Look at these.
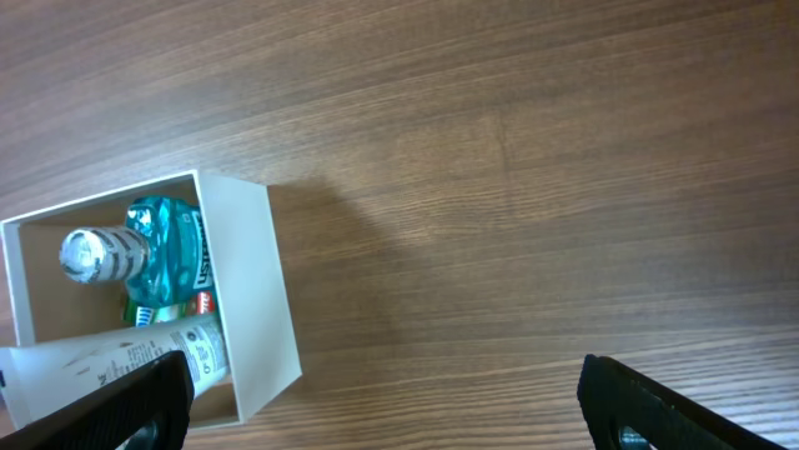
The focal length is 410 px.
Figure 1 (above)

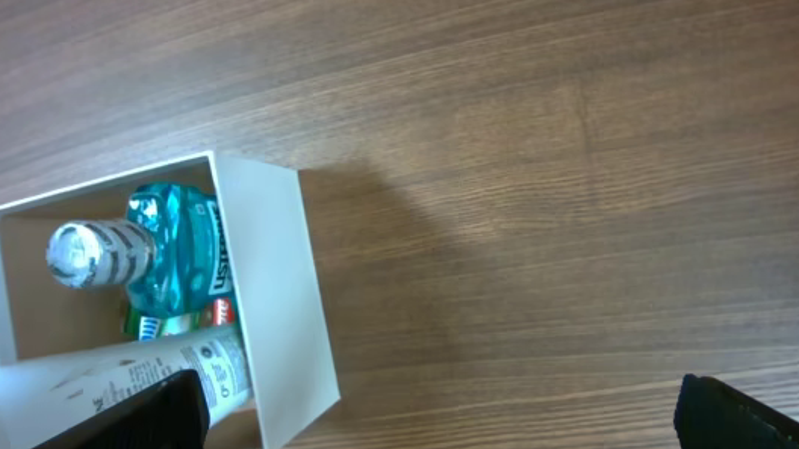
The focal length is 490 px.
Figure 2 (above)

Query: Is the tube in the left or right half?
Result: left
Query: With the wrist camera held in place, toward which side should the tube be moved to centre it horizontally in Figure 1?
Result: right
